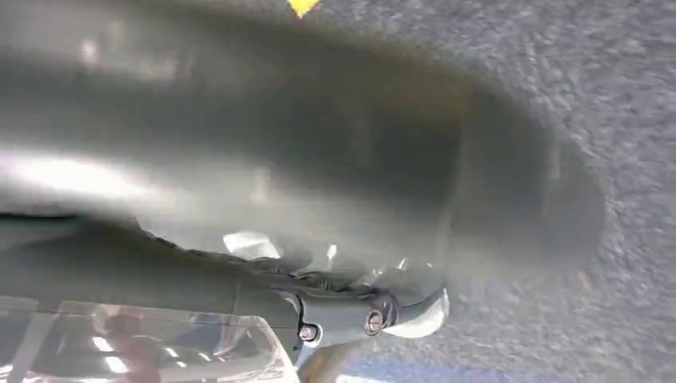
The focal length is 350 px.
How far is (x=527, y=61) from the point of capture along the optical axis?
527 millimetres

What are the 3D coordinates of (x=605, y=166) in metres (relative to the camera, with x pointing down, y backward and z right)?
(-0.042, -0.523, 0.409)

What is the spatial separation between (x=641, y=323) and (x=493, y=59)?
19.86 inches

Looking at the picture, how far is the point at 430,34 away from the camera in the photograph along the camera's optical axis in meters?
0.590

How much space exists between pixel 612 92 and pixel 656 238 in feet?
0.773

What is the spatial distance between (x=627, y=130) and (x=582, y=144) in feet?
0.185

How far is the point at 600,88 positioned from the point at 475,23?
20.7 cm

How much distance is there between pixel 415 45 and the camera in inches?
24.23

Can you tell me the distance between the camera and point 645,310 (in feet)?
1.842

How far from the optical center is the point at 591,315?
60.9 cm

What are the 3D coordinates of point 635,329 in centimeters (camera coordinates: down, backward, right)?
(23.0, -58.0, 50.4)

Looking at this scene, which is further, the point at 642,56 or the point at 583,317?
the point at 583,317

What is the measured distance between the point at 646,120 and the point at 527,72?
17.2 centimetres

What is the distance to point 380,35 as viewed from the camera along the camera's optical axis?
643mm

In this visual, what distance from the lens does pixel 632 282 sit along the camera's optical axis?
558 mm

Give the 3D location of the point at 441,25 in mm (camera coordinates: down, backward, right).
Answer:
(-282, -576, 172)

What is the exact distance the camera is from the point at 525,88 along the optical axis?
543 mm

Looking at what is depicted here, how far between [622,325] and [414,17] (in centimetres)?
64.2

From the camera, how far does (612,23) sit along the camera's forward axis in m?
0.462
